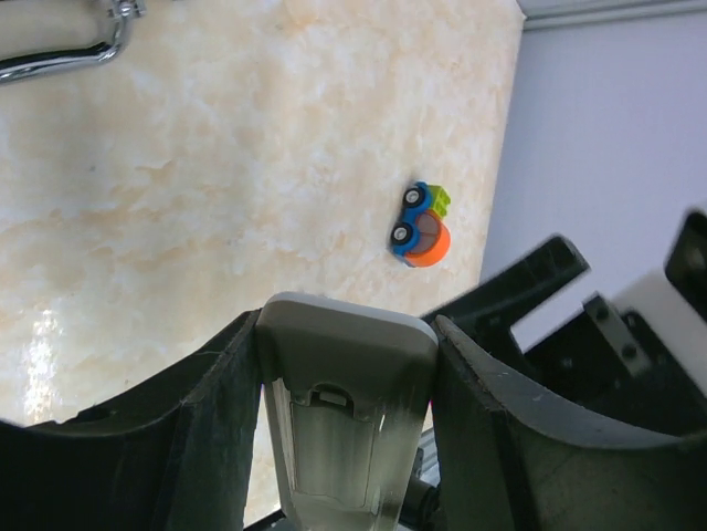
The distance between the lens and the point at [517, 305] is 0.216 meters.
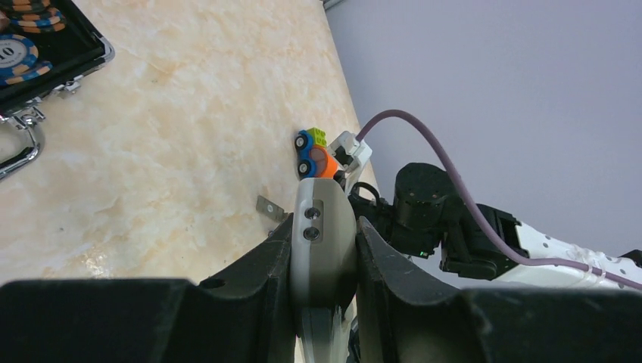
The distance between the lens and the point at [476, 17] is 0.737 meters.
